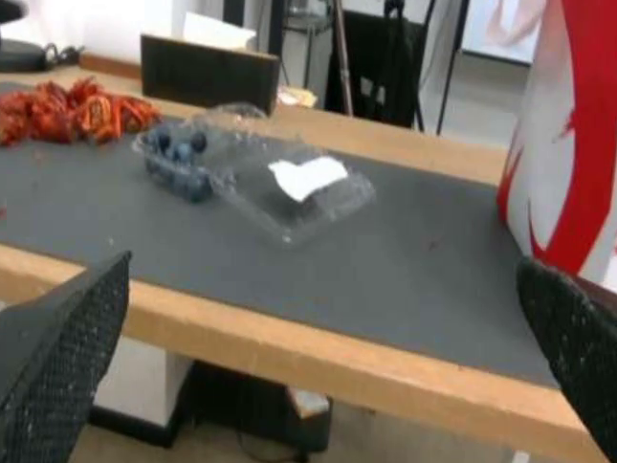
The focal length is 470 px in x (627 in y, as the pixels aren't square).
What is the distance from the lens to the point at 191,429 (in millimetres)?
1323

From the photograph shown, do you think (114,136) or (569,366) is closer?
(569,366)

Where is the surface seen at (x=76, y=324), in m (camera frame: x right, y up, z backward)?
(-0.049, -0.015, -0.095)

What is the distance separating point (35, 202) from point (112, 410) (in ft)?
3.20

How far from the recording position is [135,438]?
1263 millimetres

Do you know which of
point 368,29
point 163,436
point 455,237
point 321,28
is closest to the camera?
point 455,237

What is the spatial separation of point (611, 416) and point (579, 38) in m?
0.33

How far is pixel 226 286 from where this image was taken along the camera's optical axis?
1.140 ft

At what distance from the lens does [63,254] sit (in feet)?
1.15

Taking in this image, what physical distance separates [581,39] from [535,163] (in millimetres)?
89

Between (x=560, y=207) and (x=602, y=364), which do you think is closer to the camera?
(x=602, y=364)

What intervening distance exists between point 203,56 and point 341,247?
455 mm

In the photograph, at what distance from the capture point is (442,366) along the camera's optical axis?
0.31 metres

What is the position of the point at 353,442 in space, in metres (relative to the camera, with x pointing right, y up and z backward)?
(0.134, -0.476, -1.394)

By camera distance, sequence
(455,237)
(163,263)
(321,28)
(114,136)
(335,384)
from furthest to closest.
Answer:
(321,28), (114,136), (455,237), (163,263), (335,384)

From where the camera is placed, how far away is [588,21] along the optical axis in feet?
1.14

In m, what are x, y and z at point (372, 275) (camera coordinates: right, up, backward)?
(0.054, -0.029, -0.396)

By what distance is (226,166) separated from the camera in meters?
0.53

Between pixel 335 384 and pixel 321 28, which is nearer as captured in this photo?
pixel 335 384

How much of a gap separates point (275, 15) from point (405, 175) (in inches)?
39.38

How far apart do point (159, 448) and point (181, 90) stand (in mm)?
807

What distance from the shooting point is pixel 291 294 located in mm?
354

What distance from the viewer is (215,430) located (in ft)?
4.37
